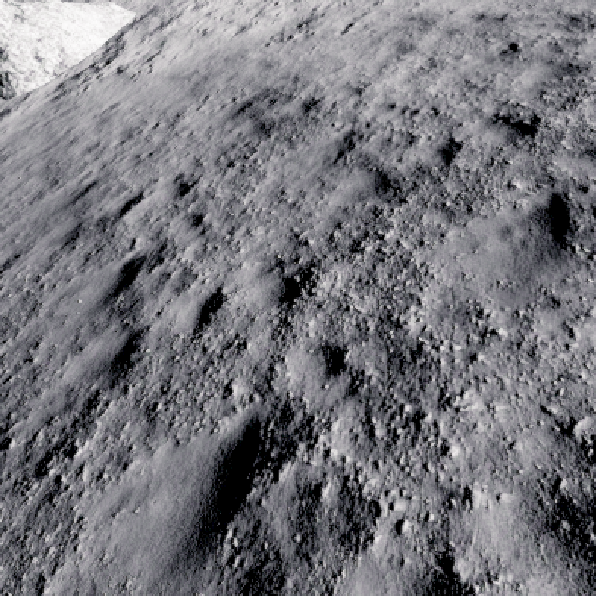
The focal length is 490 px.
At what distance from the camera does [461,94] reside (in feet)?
26.7

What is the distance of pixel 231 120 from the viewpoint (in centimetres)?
1075

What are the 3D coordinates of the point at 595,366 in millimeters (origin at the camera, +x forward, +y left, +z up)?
(3756, -2355, -528)

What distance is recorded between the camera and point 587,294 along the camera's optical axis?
425cm

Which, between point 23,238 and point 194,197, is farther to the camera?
point 23,238

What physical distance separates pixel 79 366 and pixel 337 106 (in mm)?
6633

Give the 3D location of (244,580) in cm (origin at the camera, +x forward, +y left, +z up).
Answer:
(367, 36, -199)

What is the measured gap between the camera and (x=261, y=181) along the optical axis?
818 centimetres

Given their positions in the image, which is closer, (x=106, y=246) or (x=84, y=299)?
(x=84, y=299)

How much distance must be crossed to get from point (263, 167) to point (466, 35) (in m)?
5.99

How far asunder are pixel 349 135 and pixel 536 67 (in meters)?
3.53

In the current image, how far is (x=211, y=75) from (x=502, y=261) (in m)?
11.6

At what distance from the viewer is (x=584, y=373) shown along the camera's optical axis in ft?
12.3

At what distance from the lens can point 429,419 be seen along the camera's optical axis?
13.1 ft

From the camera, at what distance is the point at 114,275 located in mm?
7541

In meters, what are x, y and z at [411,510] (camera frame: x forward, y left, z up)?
(3.54, -0.82, -1.49)

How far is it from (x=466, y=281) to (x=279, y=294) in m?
2.16

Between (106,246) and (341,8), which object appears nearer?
(106,246)

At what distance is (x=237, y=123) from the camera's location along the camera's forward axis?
10.5 meters

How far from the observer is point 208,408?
4.95 meters

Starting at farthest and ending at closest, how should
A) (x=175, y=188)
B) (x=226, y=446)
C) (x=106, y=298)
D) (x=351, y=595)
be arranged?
(x=175, y=188), (x=106, y=298), (x=226, y=446), (x=351, y=595)

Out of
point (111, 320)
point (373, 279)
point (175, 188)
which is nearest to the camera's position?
point (373, 279)

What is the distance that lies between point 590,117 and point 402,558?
20.0 ft
